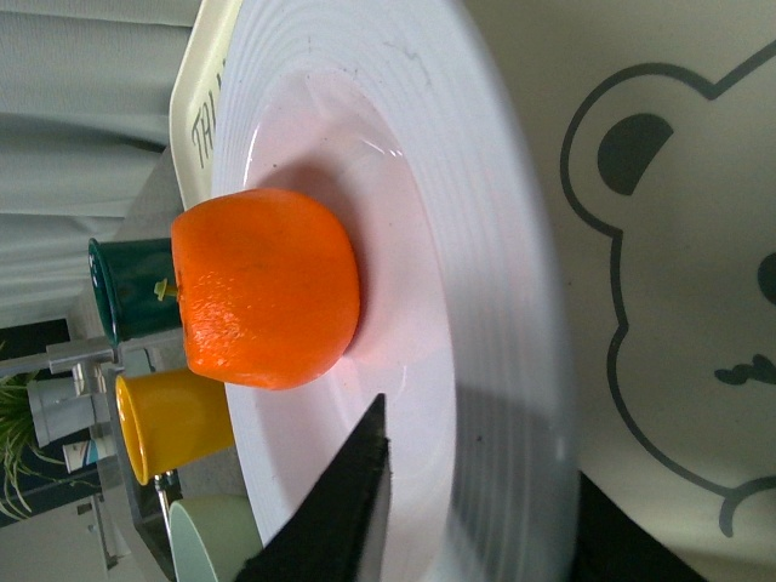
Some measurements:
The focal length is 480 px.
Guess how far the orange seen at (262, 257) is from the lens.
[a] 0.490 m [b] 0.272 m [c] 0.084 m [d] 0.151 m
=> d
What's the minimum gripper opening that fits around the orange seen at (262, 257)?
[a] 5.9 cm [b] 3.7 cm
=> a
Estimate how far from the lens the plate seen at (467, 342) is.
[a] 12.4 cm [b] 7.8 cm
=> b
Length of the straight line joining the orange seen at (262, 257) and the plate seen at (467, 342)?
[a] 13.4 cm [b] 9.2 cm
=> b
